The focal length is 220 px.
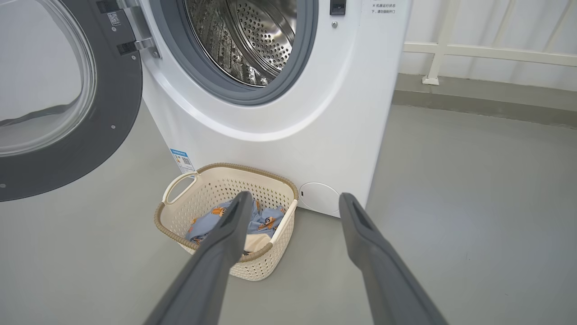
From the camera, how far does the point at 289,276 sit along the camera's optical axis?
0.462 metres

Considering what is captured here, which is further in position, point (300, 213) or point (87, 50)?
point (300, 213)

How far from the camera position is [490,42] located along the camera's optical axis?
854 millimetres

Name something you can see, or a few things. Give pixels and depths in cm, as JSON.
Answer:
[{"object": "basket", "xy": [247, 169], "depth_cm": 54.8}, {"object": "white railing", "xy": [487, 51], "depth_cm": 82.4}]

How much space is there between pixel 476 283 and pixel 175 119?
0.742 m

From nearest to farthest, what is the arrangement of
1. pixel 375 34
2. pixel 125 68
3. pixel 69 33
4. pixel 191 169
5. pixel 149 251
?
pixel 375 34 < pixel 69 33 < pixel 125 68 < pixel 149 251 < pixel 191 169

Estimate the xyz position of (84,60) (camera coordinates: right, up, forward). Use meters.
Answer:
(-0.344, 0.171, 0.366)

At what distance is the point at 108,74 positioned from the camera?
399 mm

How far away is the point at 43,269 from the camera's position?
0.513m

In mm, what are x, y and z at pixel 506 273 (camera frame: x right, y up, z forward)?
(439, -225, 422)

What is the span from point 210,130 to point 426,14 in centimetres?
96.7

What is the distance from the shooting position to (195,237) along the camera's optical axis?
493mm

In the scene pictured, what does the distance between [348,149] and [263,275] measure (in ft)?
0.933

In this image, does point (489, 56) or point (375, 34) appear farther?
point (489, 56)

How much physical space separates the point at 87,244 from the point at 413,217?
839 millimetres

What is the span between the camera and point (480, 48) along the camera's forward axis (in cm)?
82.7

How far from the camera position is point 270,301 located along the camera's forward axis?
16.79 inches

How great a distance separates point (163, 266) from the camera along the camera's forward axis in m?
0.503
